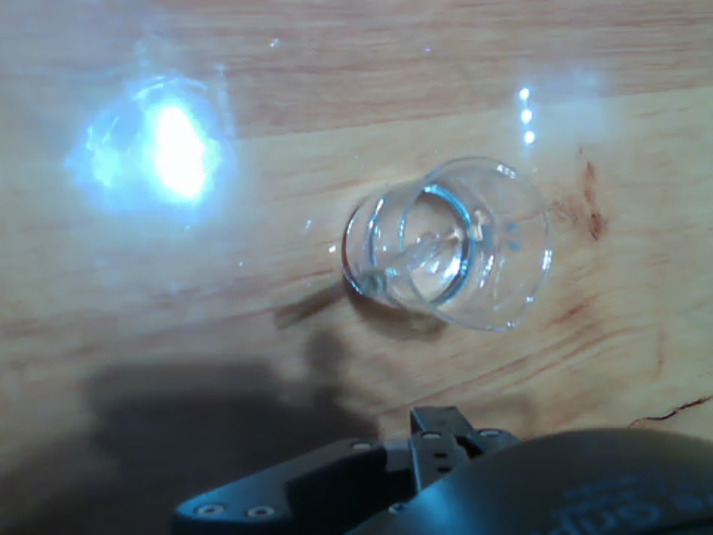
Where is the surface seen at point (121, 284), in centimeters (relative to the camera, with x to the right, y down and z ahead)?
(-13.1, 0.9, 36.7)

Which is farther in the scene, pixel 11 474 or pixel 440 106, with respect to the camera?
pixel 440 106

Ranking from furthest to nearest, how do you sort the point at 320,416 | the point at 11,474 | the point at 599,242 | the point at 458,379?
the point at 599,242 → the point at 458,379 → the point at 320,416 → the point at 11,474

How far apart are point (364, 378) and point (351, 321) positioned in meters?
0.036

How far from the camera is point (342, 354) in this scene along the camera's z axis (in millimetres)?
407

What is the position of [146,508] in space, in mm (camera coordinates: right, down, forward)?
(-118, 136, 374)

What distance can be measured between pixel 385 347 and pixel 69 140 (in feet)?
0.714

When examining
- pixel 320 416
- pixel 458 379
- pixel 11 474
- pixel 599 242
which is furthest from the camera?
pixel 599 242

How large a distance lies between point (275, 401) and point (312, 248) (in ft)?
0.307

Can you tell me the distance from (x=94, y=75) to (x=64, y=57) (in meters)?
0.017

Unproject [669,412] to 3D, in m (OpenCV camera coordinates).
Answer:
(0.217, 0.101, 0.481)

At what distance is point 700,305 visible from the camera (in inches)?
19.13

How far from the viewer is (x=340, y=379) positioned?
40.8 cm

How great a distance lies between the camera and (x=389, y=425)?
1.371 feet

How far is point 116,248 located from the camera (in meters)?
0.366

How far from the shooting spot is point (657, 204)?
47.3 centimetres

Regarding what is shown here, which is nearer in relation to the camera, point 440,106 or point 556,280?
point 440,106

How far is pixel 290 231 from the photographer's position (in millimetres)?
395

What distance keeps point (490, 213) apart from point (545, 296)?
0.073 meters

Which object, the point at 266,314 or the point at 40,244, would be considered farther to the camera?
the point at 266,314

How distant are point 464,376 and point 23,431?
0.855 ft

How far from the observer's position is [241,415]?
1.277ft

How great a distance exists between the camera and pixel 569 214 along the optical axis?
0.453 meters
